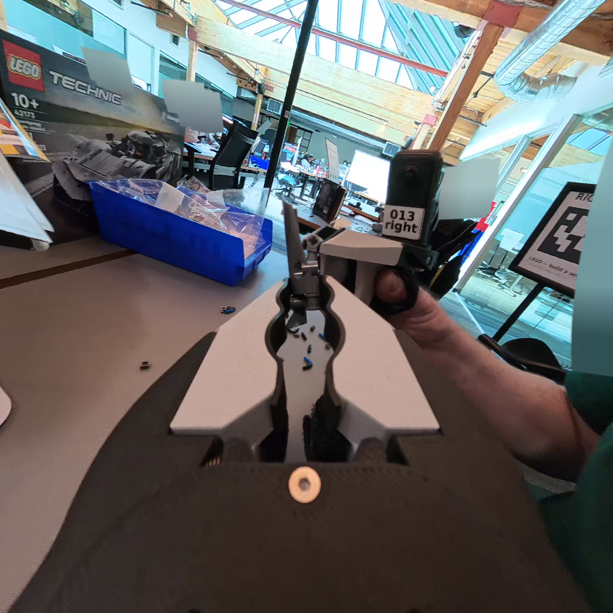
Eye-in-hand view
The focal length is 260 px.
The surface at x=222, y=367 appears at a camera distance of 7.9 cm.
Measured point to point, the surface at x=138, y=206 and the surface at x=222, y=367 are 48.0 cm apart.
Depth comparison of the surface at x=136, y=347 and the surface at x=71, y=460: the farther is the surface at x=136, y=347.
Measured from the camera, the closer of the surface at x=69, y=257 and the surface at x=487, y=496 is the surface at x=487, y=496.
Looking at the surface at x=138, y=206 and the surface at x=258, y=504, what sits nearer the lens is the surface at x=258, y=504.
